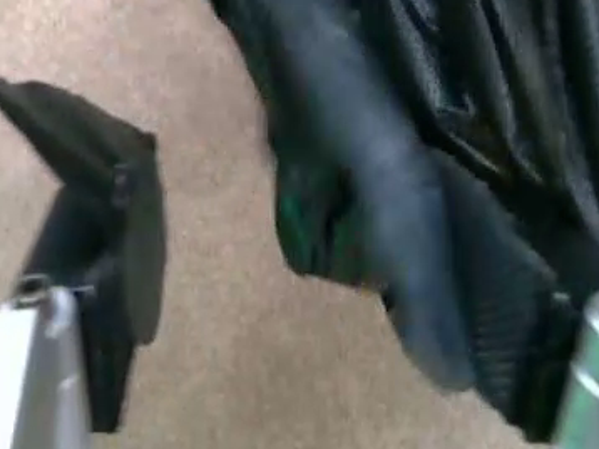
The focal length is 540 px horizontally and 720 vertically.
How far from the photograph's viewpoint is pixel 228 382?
1.699 feet

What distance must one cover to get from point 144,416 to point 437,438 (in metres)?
0.278

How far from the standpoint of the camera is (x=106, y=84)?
0.602 metres

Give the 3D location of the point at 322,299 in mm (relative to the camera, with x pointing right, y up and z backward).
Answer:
(21, -56, -569)

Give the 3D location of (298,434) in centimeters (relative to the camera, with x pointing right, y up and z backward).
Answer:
(-0.3, -14.4, -51.8)

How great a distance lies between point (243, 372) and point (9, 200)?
0.273 metres

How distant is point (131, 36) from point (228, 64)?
122 mm

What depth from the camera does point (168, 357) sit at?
51.2 cm

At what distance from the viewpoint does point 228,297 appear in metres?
0.548

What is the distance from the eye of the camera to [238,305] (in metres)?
0.547

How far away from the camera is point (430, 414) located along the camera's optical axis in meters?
0.557

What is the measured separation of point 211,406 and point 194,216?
5.86 inches

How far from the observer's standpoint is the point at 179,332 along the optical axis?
0.523 m

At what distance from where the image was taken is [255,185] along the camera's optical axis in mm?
601

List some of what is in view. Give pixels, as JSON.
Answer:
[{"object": "bag", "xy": [427, 47]}]
